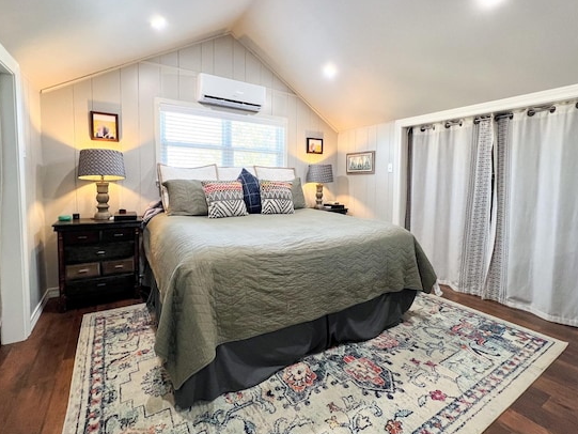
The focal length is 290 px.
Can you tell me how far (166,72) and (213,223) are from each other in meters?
2.02

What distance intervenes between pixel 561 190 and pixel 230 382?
282 cm

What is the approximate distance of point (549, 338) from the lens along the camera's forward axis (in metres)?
2.10

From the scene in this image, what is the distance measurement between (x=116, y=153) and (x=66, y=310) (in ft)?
4.56

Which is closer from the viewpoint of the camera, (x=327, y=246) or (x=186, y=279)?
(x=186, y=279)

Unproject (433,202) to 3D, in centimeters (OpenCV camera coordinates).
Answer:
(166, -17, 328)

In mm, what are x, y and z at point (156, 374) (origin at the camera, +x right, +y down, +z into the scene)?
(-743, 881, 1700)

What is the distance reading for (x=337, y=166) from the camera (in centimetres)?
449

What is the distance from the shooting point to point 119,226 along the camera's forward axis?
261 centimetres

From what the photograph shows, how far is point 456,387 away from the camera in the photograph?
5.23 ft

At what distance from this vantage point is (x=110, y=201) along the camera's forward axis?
2959 mm

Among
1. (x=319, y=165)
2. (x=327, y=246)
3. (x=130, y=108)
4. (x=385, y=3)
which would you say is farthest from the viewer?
(x=319, y=165)

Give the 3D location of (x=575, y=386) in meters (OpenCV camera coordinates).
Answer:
(1.57, 0.92, 1.61)

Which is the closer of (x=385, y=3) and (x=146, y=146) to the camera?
(x=385, y=3)

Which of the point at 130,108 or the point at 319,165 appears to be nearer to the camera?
the point at 130,108

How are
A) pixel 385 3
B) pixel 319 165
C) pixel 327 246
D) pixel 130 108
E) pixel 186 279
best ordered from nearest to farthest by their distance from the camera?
1. pixel 186 279
2. pixel 327 246
3. pixel 385 3
4. pixel 130 108
5. pixel 319 165

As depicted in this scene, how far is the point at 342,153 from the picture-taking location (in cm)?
439

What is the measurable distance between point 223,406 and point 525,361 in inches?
71.7

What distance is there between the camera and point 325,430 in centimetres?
132

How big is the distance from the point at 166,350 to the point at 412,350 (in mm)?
1506

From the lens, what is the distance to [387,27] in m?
2.39

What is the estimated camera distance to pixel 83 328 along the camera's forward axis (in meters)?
2.20

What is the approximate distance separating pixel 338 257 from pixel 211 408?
1023 mm
